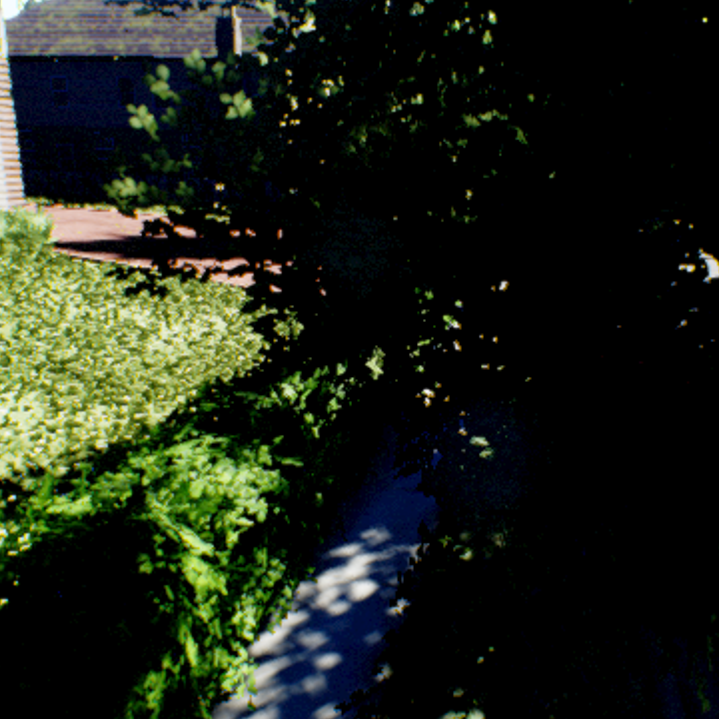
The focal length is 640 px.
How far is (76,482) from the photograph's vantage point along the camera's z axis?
170 inches

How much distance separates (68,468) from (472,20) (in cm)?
678

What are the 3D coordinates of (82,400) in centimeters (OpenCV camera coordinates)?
(-369, 53, 901)

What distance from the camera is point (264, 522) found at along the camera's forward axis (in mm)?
4781

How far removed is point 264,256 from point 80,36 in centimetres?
3896

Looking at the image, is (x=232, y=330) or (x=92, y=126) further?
(x=92, y=126)

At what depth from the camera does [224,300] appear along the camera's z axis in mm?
14839

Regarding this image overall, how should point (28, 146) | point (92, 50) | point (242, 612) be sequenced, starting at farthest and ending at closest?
1. point (28, 146)
2. point (92, 50)
3. point (242, 612)

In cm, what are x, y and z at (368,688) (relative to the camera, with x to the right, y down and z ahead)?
(9, 238, 474)

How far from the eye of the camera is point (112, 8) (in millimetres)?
36589

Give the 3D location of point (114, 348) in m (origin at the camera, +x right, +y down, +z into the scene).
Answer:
(-3.96, -0.20, 10.85)

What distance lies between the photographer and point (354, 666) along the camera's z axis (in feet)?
16.2

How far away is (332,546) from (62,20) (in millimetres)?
40004

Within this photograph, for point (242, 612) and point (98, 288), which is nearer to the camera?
point (242, 612)

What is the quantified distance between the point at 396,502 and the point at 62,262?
435 inches

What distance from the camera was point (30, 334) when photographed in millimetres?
11107

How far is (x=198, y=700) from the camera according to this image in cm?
408

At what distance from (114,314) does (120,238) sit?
8952 millimetres

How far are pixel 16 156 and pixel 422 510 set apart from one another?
52.3ft

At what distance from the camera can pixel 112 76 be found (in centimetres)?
3407

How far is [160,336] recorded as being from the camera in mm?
11822

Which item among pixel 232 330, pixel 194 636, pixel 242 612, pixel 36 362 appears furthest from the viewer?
pixel 232 330

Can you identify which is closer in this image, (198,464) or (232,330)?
(198,464)
